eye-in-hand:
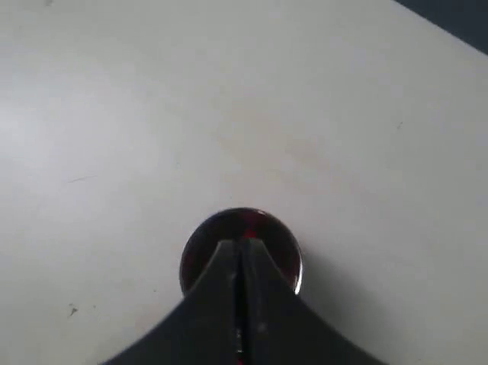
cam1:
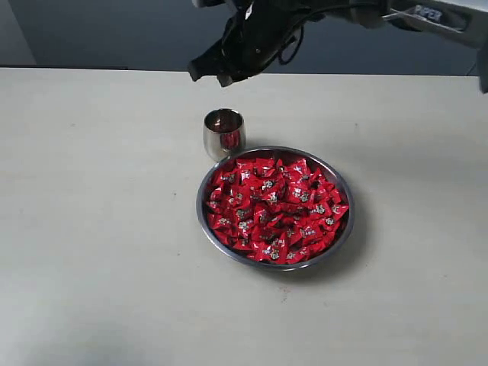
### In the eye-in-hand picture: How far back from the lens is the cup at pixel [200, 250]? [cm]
The cup at pixel [200, 250] sits about 21.4 cm away.

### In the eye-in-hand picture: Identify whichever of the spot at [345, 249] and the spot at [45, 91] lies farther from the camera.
It's the spot at [45, 91].

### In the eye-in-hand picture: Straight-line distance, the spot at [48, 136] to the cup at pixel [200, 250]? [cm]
18.5 cm or so.

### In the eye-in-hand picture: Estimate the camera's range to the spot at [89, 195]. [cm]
29.8 cm.

